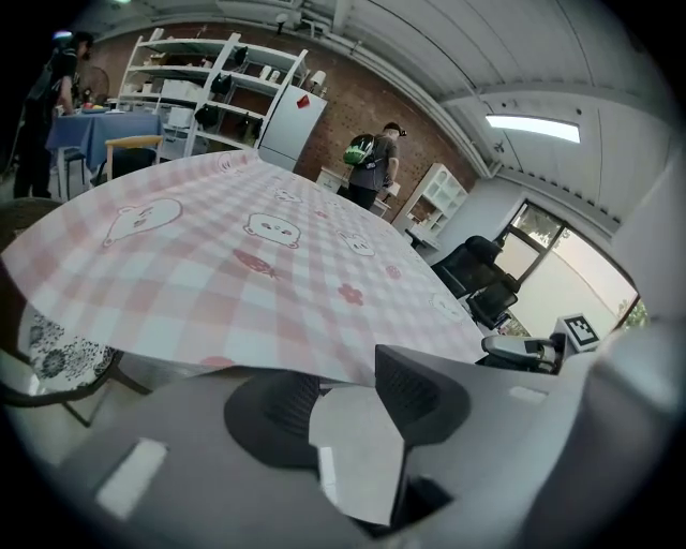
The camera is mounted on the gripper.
the point at (405, 209) distance to camera (feet) ... 9
front-most of the point at (221, 180), the point at (344, 141) ... point at (221, 180)
the point at (261, 144) z distance from camera (feet) ... 5
the point at (349, 134) depth (from camera) (feet) ... 7
the point at (232, 198)/the point at (263, 201) closer to camera ... point at (232, 198)
